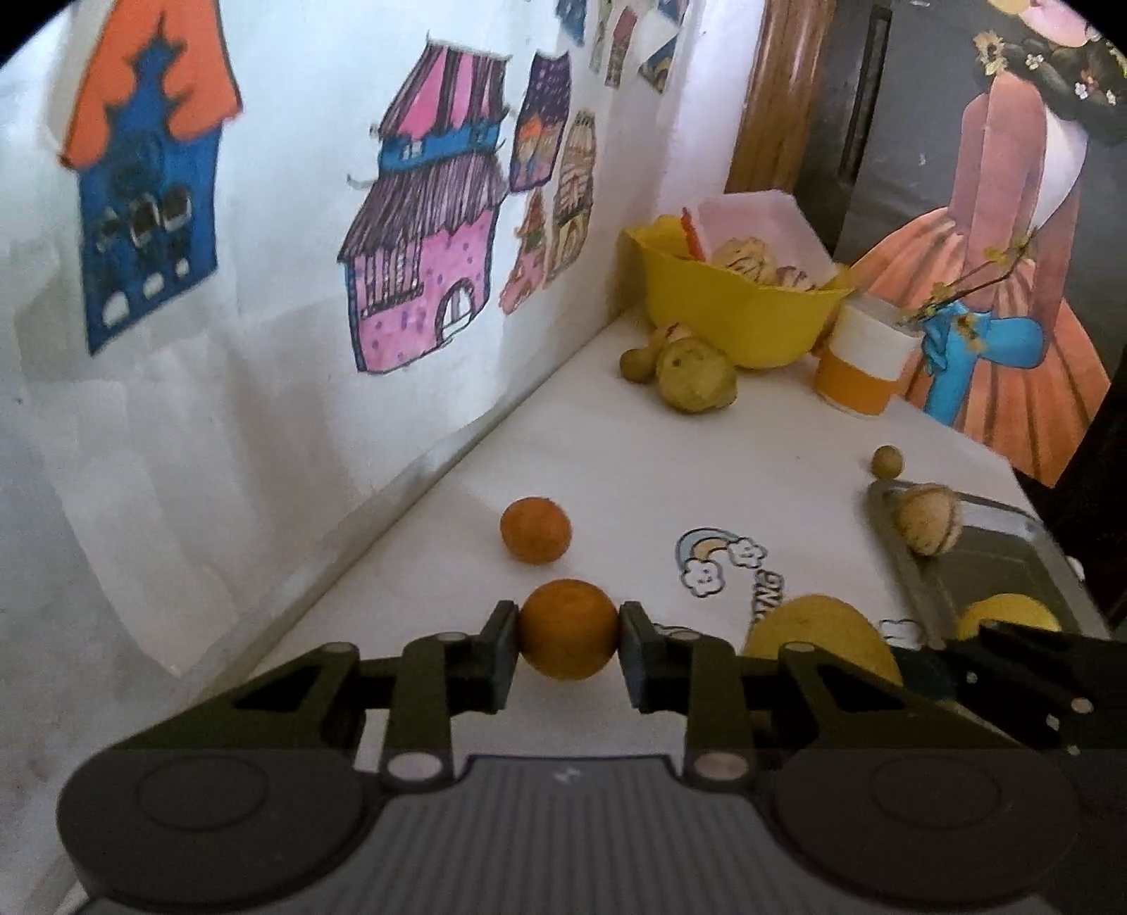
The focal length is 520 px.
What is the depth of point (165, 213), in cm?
7.2
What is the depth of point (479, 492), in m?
0.250
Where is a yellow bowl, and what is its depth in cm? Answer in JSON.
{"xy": [765, 325], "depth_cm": 38.9}
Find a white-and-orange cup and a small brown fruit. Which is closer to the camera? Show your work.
White-and-orange cup: at (866, 354), depth ≈ 39.9 cm
Small brown fruit: at (534, 526), depth ≈ 20.4 cm
Comparison: 20.4 < 39.9
Answer: small brown fruit
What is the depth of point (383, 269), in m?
0.144
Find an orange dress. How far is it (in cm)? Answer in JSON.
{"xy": [999, 414], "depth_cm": 65.9}
